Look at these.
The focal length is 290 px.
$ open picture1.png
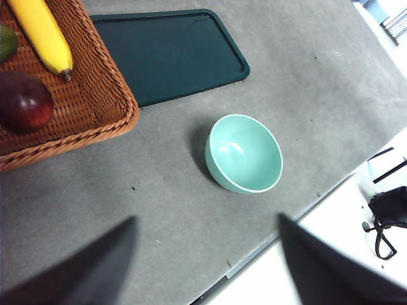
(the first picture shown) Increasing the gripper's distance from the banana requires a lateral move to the right.
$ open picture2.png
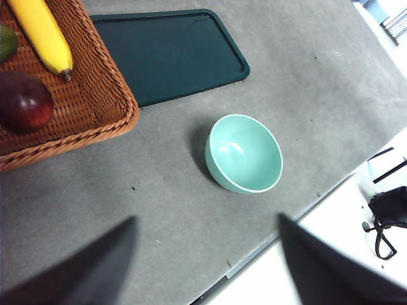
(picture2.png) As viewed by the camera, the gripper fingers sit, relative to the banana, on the right.
